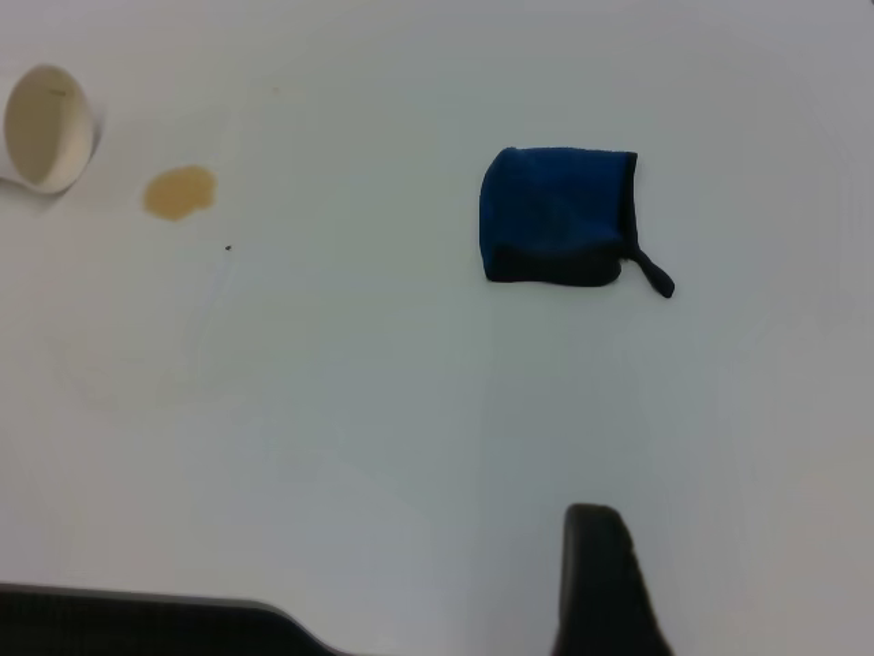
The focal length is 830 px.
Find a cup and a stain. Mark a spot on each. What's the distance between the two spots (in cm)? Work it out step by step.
Cup: at (47, 140), depth ≈ 61.7 cm
Stain: at (183, 190), depth ≈ 62.7 cm
Gap across the image ≈ 10.3 cm
Depth gap = 62.7 − 61.7 = 1.0 cm
Straight-line distance = √(gap across the image² + depth gap²) = √(10.3² + 1.0²) = 10.3 cm
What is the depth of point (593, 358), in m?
0.55
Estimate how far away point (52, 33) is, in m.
0.72
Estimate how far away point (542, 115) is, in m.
0.67
